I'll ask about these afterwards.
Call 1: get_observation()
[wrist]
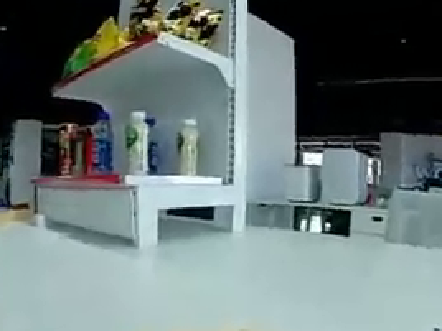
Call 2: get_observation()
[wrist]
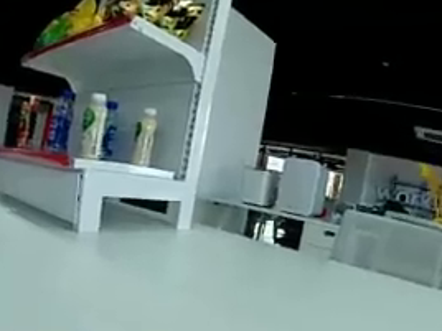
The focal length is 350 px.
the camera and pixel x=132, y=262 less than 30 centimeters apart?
No

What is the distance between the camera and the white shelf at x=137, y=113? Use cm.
108

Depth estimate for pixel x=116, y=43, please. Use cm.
90

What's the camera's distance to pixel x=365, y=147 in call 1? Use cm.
566

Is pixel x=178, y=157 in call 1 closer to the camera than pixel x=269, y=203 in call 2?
Yes

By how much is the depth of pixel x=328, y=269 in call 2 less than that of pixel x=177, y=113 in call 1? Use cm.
32

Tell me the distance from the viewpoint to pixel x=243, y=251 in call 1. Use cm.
76

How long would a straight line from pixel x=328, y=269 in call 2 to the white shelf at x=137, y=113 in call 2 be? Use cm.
73

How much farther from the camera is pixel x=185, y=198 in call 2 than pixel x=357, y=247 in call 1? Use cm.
20

